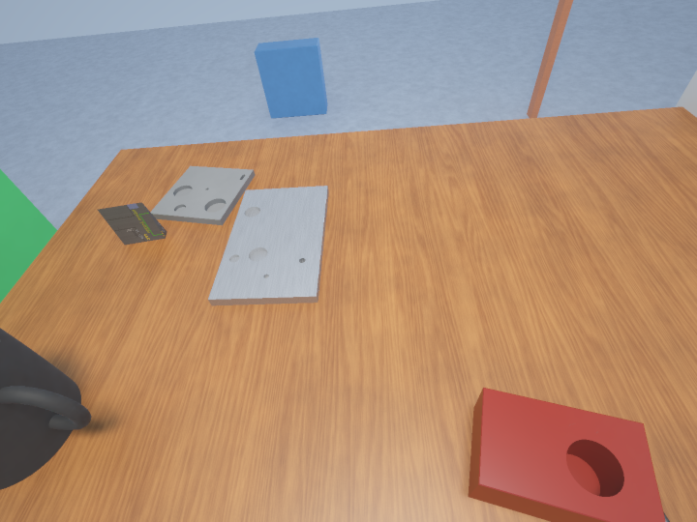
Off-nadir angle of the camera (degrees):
42
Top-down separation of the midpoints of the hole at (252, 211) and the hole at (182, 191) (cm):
11.3
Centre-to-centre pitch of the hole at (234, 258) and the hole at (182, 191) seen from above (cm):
15.6
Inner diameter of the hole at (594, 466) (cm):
2.9
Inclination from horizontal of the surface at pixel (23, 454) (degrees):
88
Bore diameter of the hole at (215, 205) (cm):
2.6
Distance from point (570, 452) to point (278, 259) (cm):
27.9
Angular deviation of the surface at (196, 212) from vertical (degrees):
89
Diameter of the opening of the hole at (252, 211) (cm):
1.8
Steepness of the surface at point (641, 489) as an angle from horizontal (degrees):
0
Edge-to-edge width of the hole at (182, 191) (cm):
2.4
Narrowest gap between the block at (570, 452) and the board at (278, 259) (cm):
15.6
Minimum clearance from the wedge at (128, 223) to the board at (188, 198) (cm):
1.9
